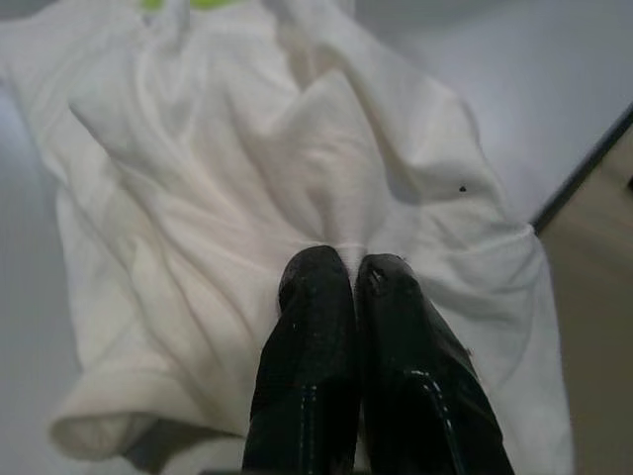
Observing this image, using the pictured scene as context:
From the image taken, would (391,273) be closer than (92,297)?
Yes

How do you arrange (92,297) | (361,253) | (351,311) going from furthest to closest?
(92,297)
(361,253)
(351,311)

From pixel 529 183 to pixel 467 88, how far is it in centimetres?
4.9

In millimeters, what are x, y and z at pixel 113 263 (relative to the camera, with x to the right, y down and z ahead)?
(-69, 7, 133)

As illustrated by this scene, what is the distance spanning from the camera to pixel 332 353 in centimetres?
6.3

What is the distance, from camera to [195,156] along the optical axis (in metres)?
0.13

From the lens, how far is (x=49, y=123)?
0.591 feet

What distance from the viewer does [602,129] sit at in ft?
0.45

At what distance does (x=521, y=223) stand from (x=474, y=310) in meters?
0.03

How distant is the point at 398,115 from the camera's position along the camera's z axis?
0.405 ft

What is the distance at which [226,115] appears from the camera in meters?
0.13

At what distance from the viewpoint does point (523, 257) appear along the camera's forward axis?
0.11 meters

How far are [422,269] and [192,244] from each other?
67 millimetres

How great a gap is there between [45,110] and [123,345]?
0.458 ft

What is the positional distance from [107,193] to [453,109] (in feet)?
0.41

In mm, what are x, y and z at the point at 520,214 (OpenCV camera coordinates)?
(62, -8, 122)

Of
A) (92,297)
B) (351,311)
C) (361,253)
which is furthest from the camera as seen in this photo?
(92,297)

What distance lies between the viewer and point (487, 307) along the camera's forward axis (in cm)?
11.1

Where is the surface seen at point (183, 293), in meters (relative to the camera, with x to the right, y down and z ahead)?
(-0.038, 0.014, 0.111)

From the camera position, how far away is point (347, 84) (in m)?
0.12

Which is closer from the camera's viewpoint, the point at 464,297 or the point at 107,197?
the point at 464,297

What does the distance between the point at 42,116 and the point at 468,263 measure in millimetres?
199

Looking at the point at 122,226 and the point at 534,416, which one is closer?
the point at 534,416
